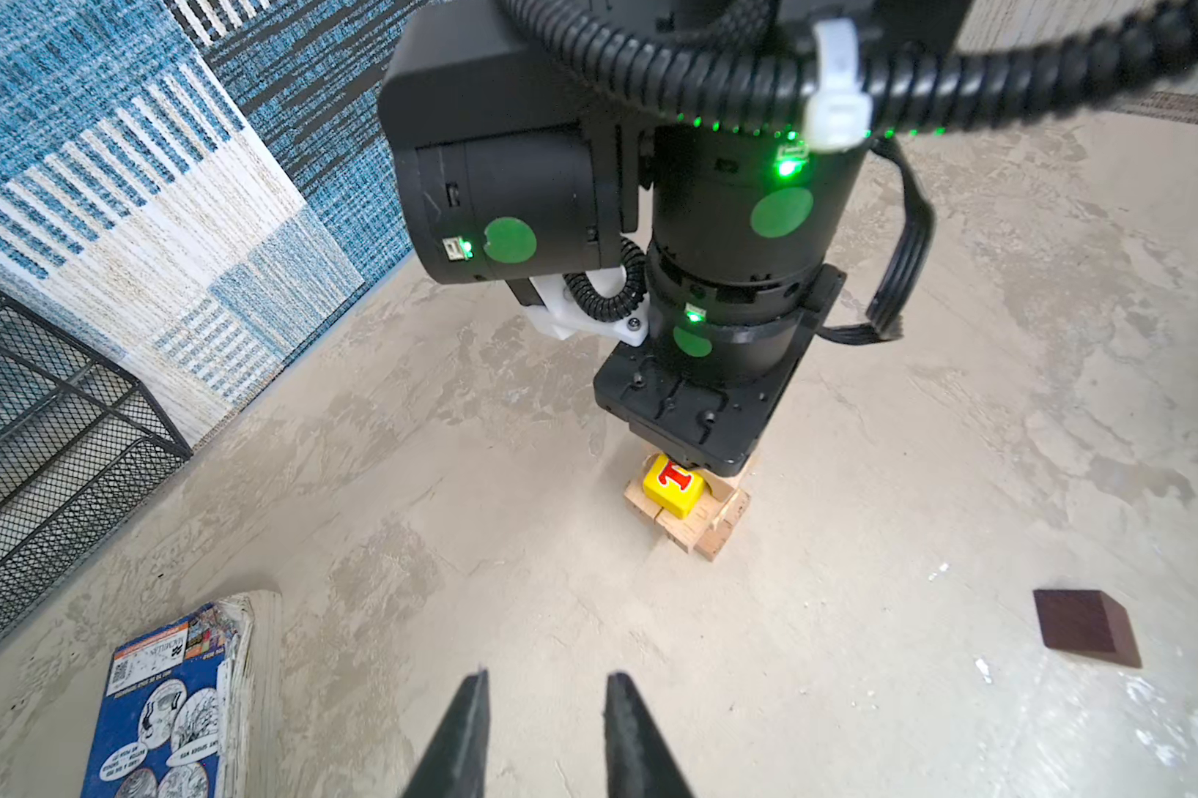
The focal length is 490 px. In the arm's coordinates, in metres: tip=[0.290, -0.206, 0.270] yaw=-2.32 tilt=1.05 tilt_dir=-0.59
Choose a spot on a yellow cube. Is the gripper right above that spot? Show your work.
Yellow cube: pixel (675, 487)
Where the gripper would land: (654, 685)
Offset right in the image: about 0.030 m
Offset up in the image: about 0.092 m
Image right, in the arm's axes = (cos(yaw), sin(yaw)) = (cos(-2.32), sin(-2.32)) = (-0.681, -0.732)
Image up, in the arm's axes = (-sin(yaw), cos(yaw)) = (0.732, -0.681)
Move = offset right * image right + offset up * image up = 0.030 * (-0.681, -0.732) + 0.092 * (0.732, -0.681) = (0.047, -0.085) m
New position = tip + move = (0.290, -0.206) + (0.047, -0.085) = (0.337, -0.291) m
Distance to move = sqrt(0.047^2 + (-0.085)^2) = 0.097 m
Lined up (within 0.02 m)? 0.097 >= 0.02, so no
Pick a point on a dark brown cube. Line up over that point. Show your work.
Dark brown cube: pixel (1085, 624)
Where the gripper would land: (654, 685)
Offset right in the image: about 0.234 m
Offset up in the image: about 0.022 m
Image right, in the arm's axes = (cos(yaw), sin(yaw)) = (cos(-2.32), sin(-2.32)) = (-0.681, -0.732)
Image up, in the arm's axes = (-sin(yaw), cos(yaw)) = (0.732, -0.681)
Move = offset right * image right + offset up * image up = 0.234 * (-0.681, -0.732) + 0.022 * (0.732, -0.681) = (-0.143, -0.186) m
New position = tip + move = (0.290, -0.206) + (-0.143, -0.186) = (0.147, -0.392) m
Distance to move = sqrt((-0.143)^2 + (-0.186)^2) = 0.235 m
Lined up before moving (within 0.02 m)? 0.235 >= 0.02, so no
